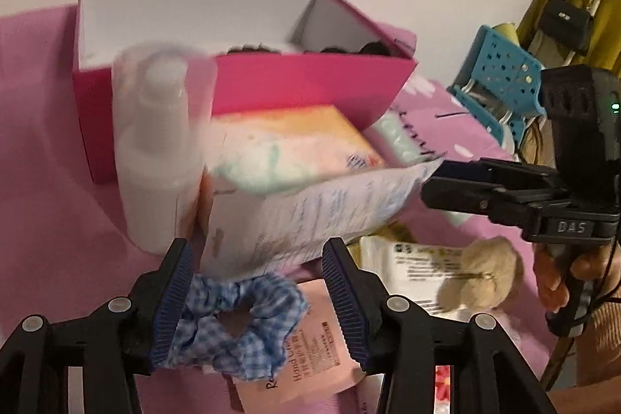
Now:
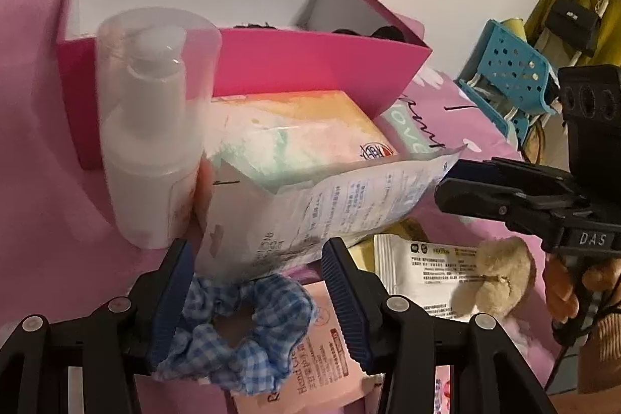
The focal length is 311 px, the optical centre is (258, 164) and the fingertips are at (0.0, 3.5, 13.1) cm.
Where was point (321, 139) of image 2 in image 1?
[310, 152]
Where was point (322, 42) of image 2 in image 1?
[311, 62]
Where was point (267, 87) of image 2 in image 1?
[262, 105]
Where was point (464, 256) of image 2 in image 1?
[450, 255]
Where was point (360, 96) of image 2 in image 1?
[349, 110]
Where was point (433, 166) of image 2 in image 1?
[414, 172]
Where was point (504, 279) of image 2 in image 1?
[488, 276]
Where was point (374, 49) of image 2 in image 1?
[361, 65]
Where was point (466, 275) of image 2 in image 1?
[451, 273]
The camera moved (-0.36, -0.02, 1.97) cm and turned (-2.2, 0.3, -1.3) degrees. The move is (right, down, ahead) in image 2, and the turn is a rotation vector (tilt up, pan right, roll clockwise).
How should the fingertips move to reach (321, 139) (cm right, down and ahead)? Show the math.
Match in image 1: (310, 152)
Lens distortion: small
With the camera's turn undone = (310, 152) rotated by (2.2, -0.3, 1.3) degrees = (309, 141)
Parallax in x = 309 − 321 = -12 px
Pixels from centre = 309 − 258 = 51 px
Depth = (focal length × move right − pixels from centre × move ahead) / parallax = (311 × (-0.36) − 51 × 1.97) / (-12) = (-111.96 − 100.47) / (-12) = -212.43 / (-12) = 17.7 cm
Right of the camera = (x − centre x) × depth / focal length = (321 − 258) × 17.7 / 311 = 3.6 cm
Down from the camera = (y − centre y) × depth / focal length = (139 − 164) × 17.7 / 311 = -1.4 cm
From the fingertips = (right, down, depth) − fingertips = (3.6, -1.4, 17.7) − (0.0, 3.5, 13.1) = (3.6, -4.9, 4.6) cm
Between the fingers? no
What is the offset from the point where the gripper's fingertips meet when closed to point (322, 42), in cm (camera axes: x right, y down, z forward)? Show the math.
Match in image 1: (311, 62)
Lens distortion: too large to triangulate
Estimated depth ≈ 17.8 cm
Right of the camera ≈ 3.9 cm
Down from the camera ≈ -7.5 cm
From the fingertips = (right, down, depth) − fingertips = (3.9, -7.5, 17.8) − (0.0, 3.5, 13.1) = (3.9, -11.0, 4.7) cm
Between the fingers? no
